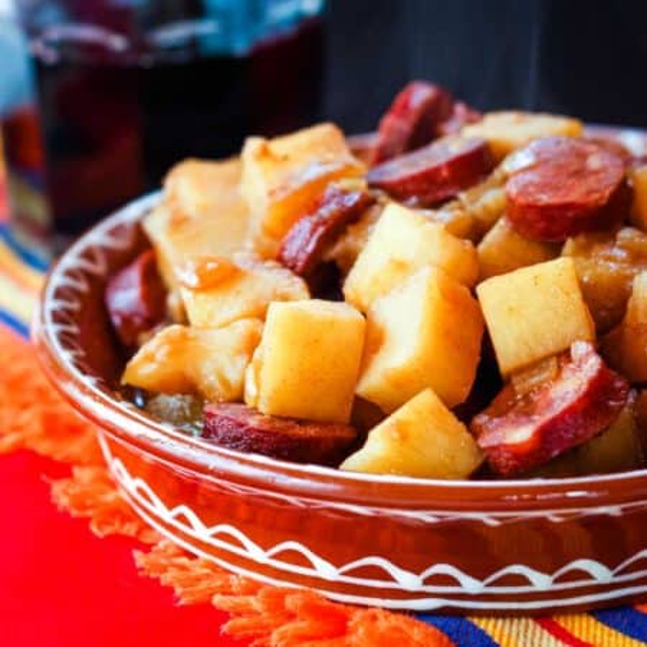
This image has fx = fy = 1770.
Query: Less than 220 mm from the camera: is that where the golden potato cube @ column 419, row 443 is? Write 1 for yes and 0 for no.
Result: 0
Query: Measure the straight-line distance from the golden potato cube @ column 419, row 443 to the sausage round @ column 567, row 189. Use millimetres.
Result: Looks like 75 mm.
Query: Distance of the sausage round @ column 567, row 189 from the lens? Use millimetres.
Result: 412 mm, roughly.
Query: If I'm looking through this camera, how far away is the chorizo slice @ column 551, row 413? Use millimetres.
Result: About 373 mm.
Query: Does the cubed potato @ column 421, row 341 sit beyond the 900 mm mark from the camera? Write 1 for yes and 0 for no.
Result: 0
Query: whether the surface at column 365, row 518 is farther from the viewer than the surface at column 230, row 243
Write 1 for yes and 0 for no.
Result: 0
